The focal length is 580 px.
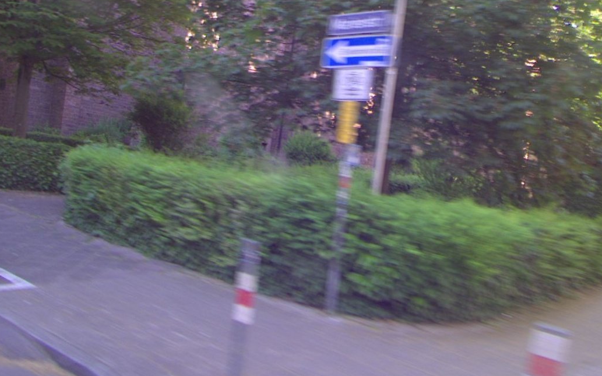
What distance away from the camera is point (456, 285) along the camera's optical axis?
5.67m

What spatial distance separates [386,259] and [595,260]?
233 inches

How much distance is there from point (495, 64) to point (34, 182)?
961 cm

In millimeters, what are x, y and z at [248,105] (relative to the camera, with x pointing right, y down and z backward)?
(-944, -1466, -10605)

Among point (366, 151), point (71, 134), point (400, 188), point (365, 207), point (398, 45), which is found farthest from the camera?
point (71, 134)

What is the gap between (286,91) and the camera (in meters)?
10.8

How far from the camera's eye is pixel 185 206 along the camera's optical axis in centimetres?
705

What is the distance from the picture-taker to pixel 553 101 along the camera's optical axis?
10.4 m

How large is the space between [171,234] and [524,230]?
170 inches

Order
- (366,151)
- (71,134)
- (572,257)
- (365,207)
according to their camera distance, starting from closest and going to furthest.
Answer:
(365,207)
(572,257)
(366,151)
(71,134)

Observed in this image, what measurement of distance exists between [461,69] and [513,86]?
123cm

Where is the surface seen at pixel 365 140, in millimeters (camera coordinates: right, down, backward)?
(1117, -777, -9818)

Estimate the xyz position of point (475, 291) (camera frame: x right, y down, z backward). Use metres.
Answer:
(1.82, 1.04, -5.90)

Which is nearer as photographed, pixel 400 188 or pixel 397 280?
pixel 397 280

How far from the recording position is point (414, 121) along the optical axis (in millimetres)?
9822

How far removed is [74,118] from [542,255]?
23.0 metres

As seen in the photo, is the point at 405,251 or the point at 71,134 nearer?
the point at 405,251

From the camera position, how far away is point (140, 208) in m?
7.72

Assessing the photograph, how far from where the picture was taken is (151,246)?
7562 mm

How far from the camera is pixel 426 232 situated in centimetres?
553

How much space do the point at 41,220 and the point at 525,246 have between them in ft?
24.4

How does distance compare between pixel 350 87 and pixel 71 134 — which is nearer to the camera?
pixel 350 87

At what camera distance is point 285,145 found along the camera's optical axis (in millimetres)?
30093
